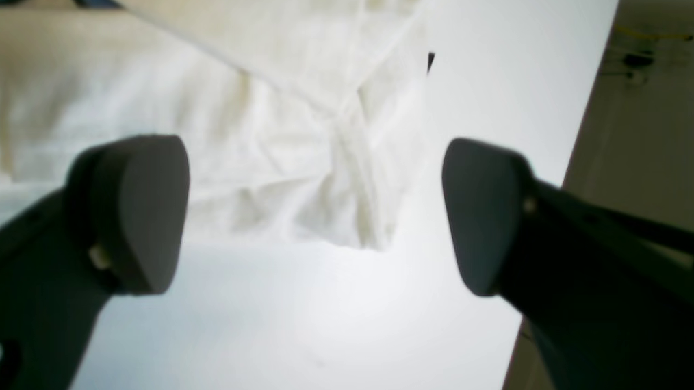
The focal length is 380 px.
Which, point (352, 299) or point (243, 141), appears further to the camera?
point (352, 299)

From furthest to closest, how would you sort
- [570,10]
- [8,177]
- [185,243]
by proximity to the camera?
[570,10], [185,243], [8,177]

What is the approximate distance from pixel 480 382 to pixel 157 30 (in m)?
0.336

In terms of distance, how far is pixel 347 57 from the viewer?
0.615 ft

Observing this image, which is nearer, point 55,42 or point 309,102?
point 55,42

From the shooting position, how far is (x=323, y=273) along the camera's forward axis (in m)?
0.228

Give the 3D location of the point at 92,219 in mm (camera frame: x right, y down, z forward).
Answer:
(-47, 5, 65)

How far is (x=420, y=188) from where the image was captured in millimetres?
251

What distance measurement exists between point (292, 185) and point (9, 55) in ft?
0.419

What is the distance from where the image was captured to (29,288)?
5.5 cm

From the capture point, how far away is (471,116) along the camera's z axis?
25.9 centimetres

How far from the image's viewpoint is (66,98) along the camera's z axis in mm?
135

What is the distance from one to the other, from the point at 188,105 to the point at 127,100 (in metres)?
0.025

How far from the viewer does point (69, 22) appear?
0.436ft

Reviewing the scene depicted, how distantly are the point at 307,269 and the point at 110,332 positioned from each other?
0.106 m

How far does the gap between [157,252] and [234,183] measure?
4.09 inches

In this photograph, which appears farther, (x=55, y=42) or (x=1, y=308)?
(x=55, y=42)

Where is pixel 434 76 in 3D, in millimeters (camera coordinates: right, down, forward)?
(53, -74, 237)

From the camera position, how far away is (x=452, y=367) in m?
0.300

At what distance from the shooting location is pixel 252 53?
0.166m

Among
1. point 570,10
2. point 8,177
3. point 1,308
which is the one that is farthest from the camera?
point 570,10

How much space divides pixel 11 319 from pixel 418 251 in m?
0.231

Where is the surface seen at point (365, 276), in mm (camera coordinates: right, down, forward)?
(11, 52, 244)
